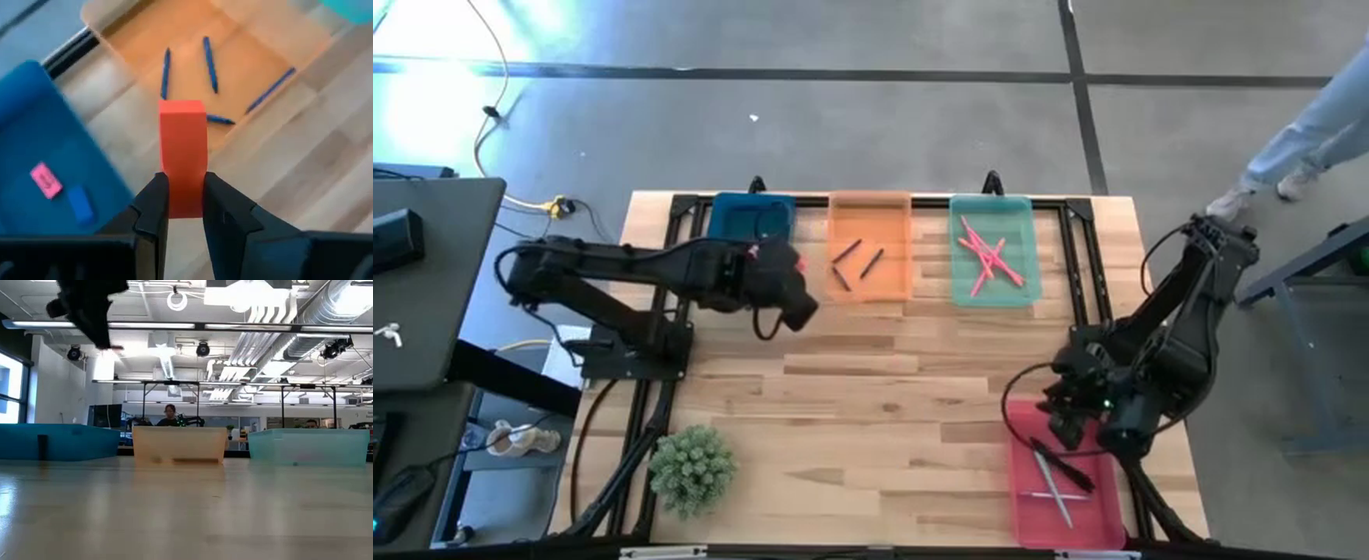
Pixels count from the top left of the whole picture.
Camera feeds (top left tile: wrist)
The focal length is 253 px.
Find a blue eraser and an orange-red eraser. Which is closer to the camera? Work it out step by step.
Blue eraser: pixel (78, 204), depth ≈ 31.6 cm
Orange-red eraser: pixel (183, 149), depth ≈ 9.5 cm
Compare the depths: 9.5 < 31.6
Answer: orange-red eraser
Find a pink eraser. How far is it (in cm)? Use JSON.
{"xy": [47, 181], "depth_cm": 32.8}
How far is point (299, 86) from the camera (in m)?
0.326
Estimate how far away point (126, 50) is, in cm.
38.0
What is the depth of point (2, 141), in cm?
36.5
